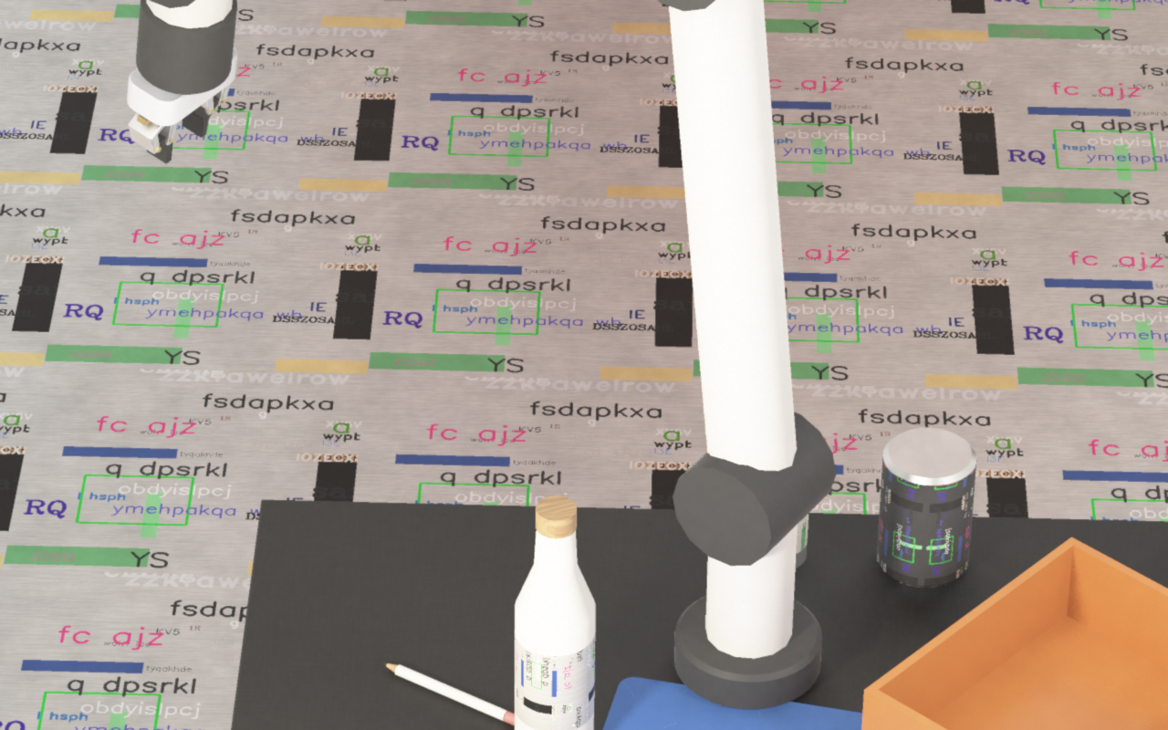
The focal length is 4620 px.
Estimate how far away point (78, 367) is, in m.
4.926
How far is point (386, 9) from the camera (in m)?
5.515
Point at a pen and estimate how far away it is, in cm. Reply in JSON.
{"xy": [453, 693], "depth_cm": 356.1}
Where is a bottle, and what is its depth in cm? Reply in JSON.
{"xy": [555, 630], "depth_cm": 341.6}
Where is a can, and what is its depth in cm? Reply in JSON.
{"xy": [926, 507], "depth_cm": 363.1}
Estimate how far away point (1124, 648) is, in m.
3.617
